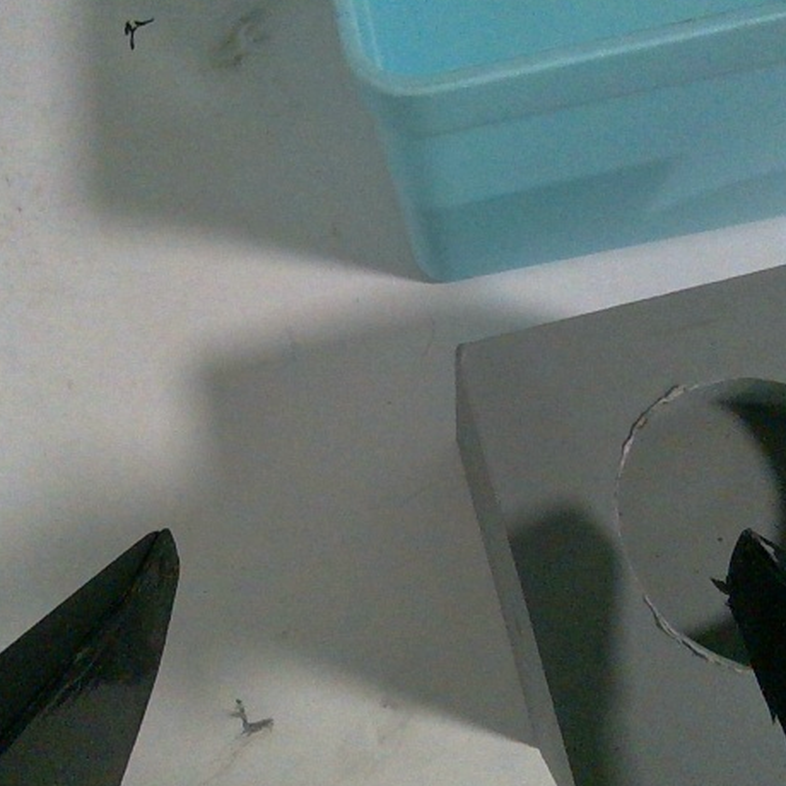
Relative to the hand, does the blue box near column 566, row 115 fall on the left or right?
Right, that's it.
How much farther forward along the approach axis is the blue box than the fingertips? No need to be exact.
7 cm in the pointing direction.
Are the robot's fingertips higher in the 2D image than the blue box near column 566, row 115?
No.
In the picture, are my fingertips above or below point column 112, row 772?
In the picture, the fingertips are above point column 112, row 772.
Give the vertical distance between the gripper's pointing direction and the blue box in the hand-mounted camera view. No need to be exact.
Nudge it 5 cm up.
